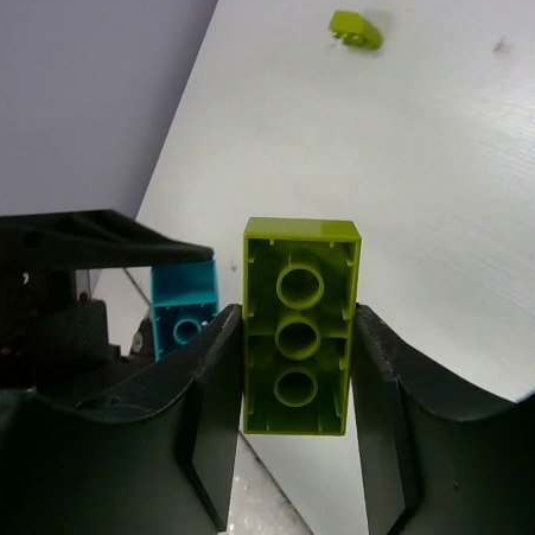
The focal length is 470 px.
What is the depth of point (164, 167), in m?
0.729
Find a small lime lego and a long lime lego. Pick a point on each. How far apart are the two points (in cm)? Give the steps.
Small lime lego: at (355, 30), depth ≈ 43.5 cm
Long lime lego: at (300, 327), depth ≈ 13.7 cm
Offset in the image plane ≈ 23.4 cm
Depth offset = 43.5 - 13.7 = 29.8 cm
Total distance = √(offset in the image plane² + depth offset²) = √(23.4² + 29.8²) = 37.9 cm
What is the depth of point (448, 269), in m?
0.366
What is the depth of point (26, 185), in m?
0.695
